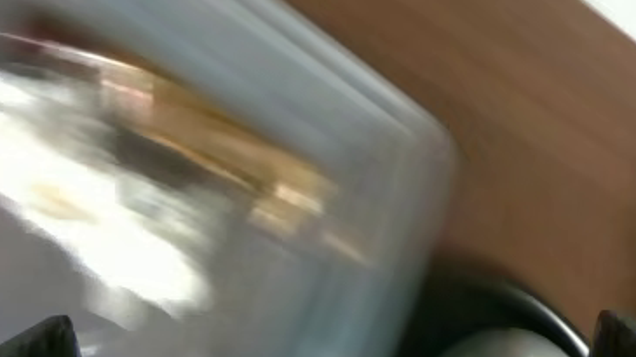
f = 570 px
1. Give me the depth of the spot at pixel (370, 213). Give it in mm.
Maybe 366mm.
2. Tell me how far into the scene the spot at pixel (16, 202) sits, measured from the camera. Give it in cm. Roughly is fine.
That's 25cm.
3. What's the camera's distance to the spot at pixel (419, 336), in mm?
I'd say 369mm.
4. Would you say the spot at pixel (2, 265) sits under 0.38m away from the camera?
yes
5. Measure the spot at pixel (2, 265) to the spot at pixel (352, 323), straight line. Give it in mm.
Close to 192mm.
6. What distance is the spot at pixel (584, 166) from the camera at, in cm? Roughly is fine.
Approximately 46cm.
